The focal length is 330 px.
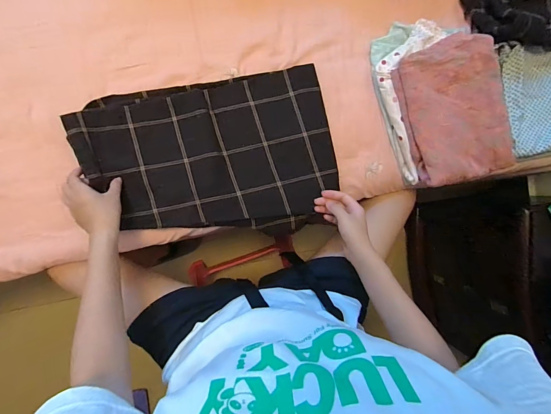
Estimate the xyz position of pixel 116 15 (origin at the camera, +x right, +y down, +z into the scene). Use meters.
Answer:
(-0.284, -0.342, 0.589)

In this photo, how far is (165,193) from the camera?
582 millimetres

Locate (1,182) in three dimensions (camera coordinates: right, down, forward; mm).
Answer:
(-477, -43, 573)

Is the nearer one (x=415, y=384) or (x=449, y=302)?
(x=415, y=384)

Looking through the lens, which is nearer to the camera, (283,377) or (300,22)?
(283,377)

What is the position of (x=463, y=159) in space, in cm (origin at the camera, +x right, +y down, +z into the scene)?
(33.9, -8.6, 59.3)

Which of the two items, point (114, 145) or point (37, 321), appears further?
point (37, 321)

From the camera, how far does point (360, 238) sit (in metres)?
0.525

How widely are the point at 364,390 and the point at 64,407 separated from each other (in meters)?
0.286

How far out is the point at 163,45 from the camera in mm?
595

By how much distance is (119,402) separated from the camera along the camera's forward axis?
0.350 m

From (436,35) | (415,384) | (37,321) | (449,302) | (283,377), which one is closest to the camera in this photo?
(415,384)

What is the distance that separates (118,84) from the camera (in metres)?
0.584

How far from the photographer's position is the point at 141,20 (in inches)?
23.40

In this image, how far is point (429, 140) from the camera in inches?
22.76

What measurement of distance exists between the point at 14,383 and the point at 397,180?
139.3 centimetres

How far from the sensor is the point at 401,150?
63.3 centimetres

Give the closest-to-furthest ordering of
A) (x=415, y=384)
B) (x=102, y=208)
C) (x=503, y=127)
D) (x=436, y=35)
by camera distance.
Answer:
(x=415, y=384), (x=102, y=208), (x=503, y=127), (x=436, y=35)

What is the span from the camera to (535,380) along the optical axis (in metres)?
0.287

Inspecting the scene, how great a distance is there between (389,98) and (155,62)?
0.433 metres

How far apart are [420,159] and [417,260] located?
62.6 centimetres

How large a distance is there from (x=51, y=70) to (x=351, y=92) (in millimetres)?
537

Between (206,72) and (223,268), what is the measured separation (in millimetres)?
561
